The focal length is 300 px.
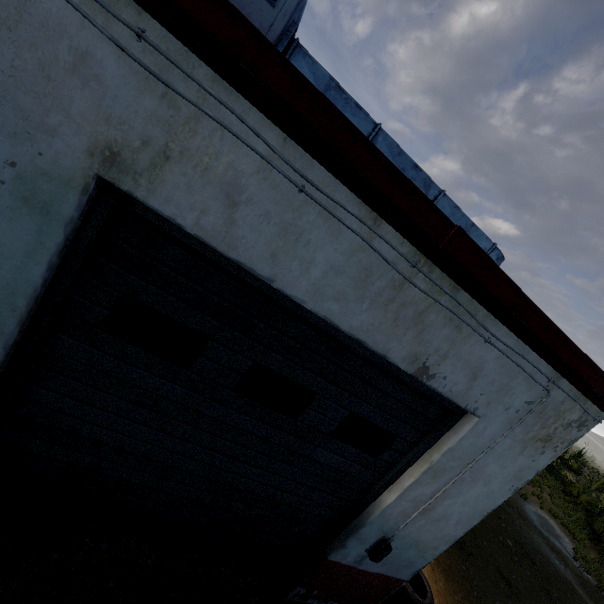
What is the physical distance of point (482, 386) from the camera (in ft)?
9.08

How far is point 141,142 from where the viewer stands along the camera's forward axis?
162 cm

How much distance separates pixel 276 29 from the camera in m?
2.26

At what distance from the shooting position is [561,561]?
38.1 ft

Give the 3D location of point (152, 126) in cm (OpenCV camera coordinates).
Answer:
(-80, -93, 161)

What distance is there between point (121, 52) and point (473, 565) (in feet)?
35.0

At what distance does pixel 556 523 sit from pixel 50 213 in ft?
77.5

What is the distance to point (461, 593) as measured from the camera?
19.9 ft

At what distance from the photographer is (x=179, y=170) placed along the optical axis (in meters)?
1.70

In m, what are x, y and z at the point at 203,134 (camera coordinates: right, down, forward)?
(-0.54, -0.92, 1.66)

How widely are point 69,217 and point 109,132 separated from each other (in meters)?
0.53

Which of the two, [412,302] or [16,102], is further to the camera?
[412,302]

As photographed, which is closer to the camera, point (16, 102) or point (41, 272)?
point (16, 102)

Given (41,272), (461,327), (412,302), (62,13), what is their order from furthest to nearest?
(461,327) → (412,302) → (41,272) → (62,13)

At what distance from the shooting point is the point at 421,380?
8.60 feet

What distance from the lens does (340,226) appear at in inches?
77.9

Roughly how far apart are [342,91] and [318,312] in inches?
82.0

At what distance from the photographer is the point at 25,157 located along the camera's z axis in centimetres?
157

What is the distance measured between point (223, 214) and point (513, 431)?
3.48 meters

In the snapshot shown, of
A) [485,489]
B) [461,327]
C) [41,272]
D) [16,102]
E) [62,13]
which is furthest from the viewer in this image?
[485,489]

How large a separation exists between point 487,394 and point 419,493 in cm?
136

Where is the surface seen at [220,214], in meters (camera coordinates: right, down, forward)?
(-0.49, -0.53, 1.83)

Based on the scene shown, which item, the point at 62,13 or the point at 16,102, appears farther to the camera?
the point at 16,102
